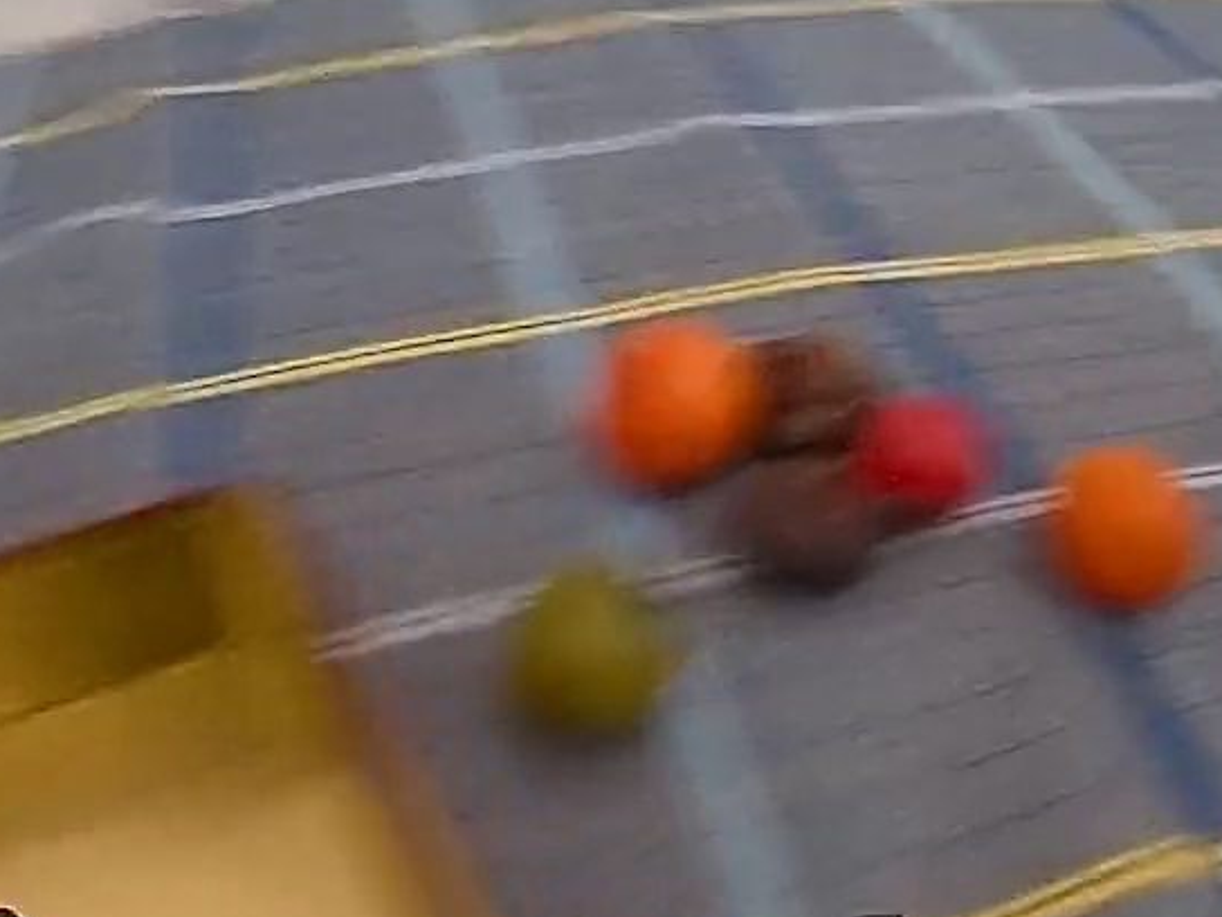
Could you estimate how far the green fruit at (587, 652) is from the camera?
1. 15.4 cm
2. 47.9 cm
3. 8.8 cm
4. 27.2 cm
4
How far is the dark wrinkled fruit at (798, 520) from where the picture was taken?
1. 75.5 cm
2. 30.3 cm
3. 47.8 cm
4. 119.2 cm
2
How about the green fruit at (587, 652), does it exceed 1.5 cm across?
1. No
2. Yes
2
